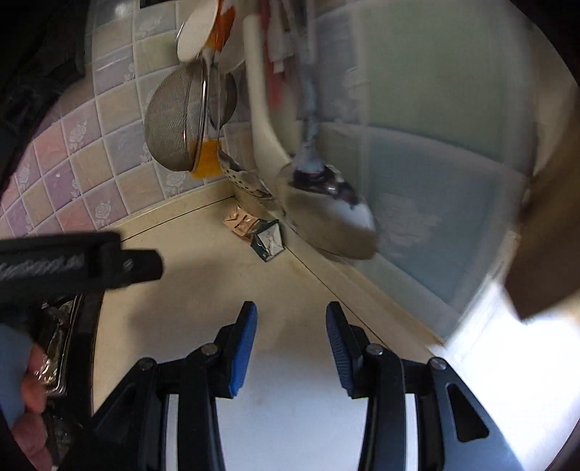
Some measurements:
What distance separates the surface at <120, 344> from the camera?
1) 204 mm 2) 65 mm 3) 115 mm
1) 204 mm
Between the surface at <311, 78> and the surface at <278, 378>, which is further from where the shot was taken?
1) the surface at <311, 78> 2) the surface at <278, 378>
2) the surface at <278, 378>
How far off is the surface at <257, 397> from whoever took this picture?
1) 91 mm 2) 162 mm
2) 162 mm
Tell me how far into the scene the surface at <469, 239> sits, measured from the camera.
1) 210 mm 2) 96 mm 3) 142 mm 4) 65 mm
2) 96 mm
